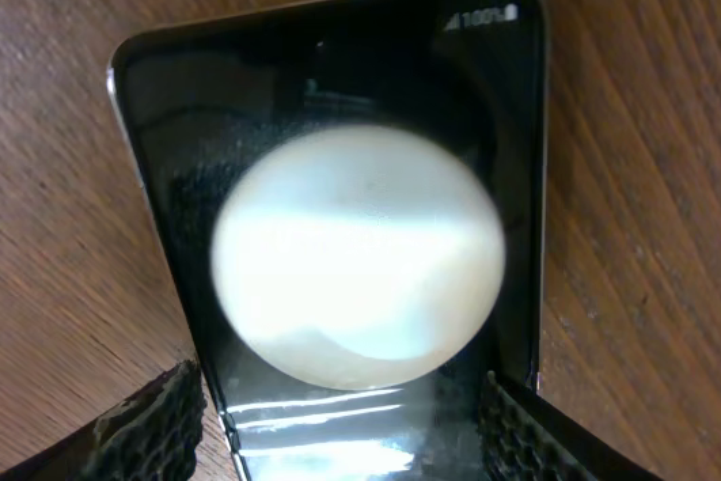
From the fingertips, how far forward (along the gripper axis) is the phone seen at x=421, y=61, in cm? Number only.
1
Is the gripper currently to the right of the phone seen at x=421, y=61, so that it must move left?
No
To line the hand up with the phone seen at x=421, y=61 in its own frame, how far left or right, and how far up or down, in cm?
right: 1, up: 7
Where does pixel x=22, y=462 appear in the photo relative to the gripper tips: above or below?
Below
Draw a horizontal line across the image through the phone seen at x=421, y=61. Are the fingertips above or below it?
Below
